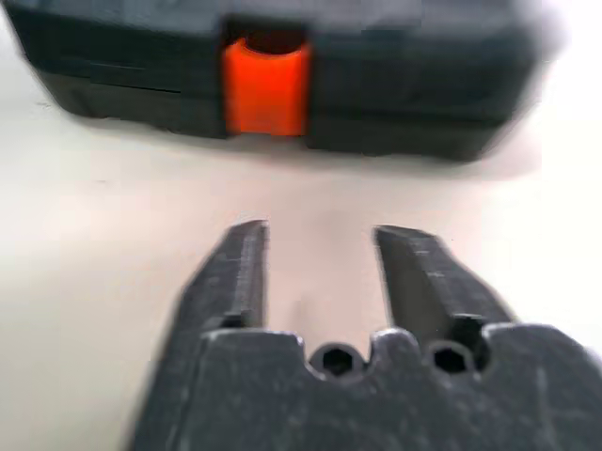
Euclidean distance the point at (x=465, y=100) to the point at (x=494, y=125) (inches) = 0.8
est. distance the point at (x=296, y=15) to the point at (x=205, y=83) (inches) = 1.7
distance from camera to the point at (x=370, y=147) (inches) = 6.6
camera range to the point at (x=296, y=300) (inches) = 4.3
